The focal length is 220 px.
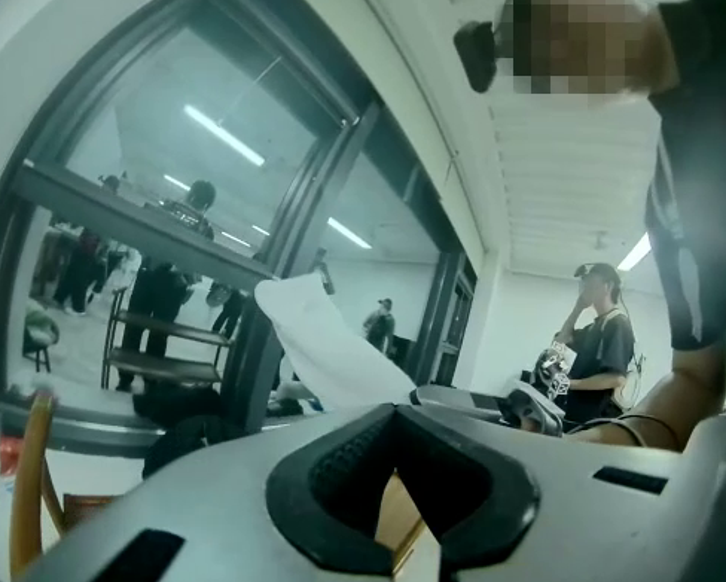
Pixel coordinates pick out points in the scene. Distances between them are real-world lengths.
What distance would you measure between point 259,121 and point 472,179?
1841mm

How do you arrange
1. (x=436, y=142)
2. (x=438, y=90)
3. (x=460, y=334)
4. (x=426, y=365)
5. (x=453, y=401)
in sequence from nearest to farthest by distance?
1. (x=453, y=401)
2. (x=438, y=90)
3. (x=436, y=142)
4. (x=426, y=365)
5. (x=460, y=334)

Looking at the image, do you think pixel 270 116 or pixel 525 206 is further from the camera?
pixel 525 206

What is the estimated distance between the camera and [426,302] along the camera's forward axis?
7.412 ft

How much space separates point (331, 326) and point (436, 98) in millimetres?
1767

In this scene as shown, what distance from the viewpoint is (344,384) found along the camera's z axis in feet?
0.58

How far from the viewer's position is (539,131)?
1.31 meters

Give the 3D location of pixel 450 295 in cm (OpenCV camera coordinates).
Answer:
(89.7, 4.4, 220.6)

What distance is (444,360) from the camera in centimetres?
267.4

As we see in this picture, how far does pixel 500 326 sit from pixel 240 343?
358.9cm

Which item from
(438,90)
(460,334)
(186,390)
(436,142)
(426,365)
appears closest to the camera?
(186,390)

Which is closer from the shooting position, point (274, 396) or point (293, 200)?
point (293, 200)

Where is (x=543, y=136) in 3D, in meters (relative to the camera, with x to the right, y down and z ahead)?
(1.483, -1.341, 1.325)

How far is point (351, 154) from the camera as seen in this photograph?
88.7cm

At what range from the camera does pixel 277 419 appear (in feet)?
3.33

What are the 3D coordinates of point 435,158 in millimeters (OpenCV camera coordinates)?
(492, -947, 1410)

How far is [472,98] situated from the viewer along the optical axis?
4.006 feet

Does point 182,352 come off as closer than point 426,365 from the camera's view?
Yes

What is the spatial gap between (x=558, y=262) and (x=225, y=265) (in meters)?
4.23

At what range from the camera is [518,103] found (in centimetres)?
119.3

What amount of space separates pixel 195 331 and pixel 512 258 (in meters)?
4.25

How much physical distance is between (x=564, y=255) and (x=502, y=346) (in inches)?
68.40

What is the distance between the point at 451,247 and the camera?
7.405 feet
